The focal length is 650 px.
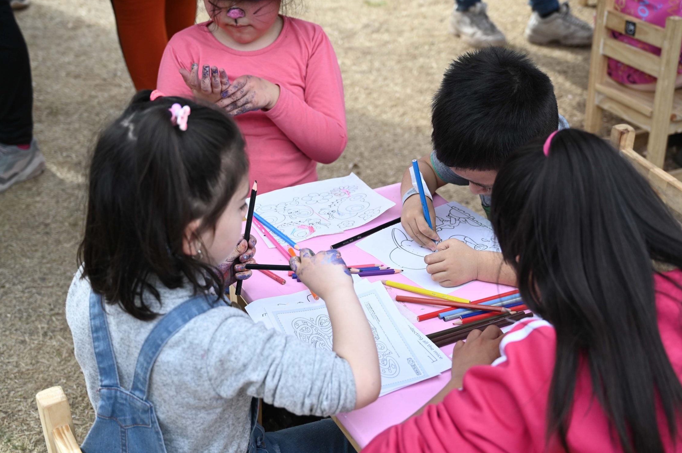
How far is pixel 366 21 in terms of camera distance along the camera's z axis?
4.60 metres

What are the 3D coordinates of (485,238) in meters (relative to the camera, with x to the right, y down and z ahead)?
(0.31, 0.03, 1.39)

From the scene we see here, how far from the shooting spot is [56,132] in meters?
3.49

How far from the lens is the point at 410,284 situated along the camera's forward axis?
124 centimetres

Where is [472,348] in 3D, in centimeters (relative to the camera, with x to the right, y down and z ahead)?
(20, 19, 100)

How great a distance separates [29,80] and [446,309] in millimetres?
2372

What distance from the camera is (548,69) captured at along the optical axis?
12.6 feet

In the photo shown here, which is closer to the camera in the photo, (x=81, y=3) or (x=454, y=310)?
(x=454, y=310)

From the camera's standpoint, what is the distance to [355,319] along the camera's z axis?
945 millimetres

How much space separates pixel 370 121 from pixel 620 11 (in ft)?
4.34

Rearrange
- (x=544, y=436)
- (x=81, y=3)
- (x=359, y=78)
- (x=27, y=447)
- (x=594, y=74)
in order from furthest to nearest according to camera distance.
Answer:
(x=81, y=3) > (x=359, y=78) > (x=594, y=74) > (x=27, y=447) > (x=544, y=436)

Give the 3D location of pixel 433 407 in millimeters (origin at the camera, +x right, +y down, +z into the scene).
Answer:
(118, 232, 835)

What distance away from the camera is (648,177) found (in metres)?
1.40

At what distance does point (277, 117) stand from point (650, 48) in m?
1.88

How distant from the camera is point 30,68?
112 inches

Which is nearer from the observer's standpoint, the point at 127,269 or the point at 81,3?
the point at 127,269

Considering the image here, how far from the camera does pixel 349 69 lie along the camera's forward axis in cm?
399

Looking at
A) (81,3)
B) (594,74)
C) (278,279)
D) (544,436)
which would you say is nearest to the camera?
(544,436)

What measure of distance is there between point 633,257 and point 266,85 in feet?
3.57

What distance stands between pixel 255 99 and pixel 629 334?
111 cm

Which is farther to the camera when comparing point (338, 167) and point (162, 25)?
point (338, 167)

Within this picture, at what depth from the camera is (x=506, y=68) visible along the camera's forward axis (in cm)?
136

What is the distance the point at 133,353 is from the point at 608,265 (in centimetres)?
62
